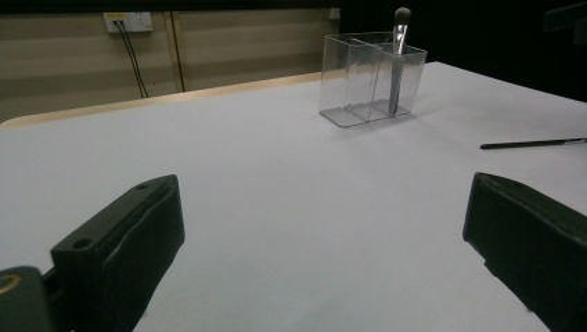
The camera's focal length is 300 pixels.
How wide is the box at (359,90) from the gripper's point of view? Report lengths in centimetres. Tell me briefly. Answer: Something like 13 cm.
Let me know the depth of the thin brush at (533,144). Report lengths in centimetres. Tell me briefly. Answer: The depth is 36 cm.
please estimate depth for the box at (359,90)
Report lengths in centimetres. Tell me briefly. Answer: About 36 cm from the camera.
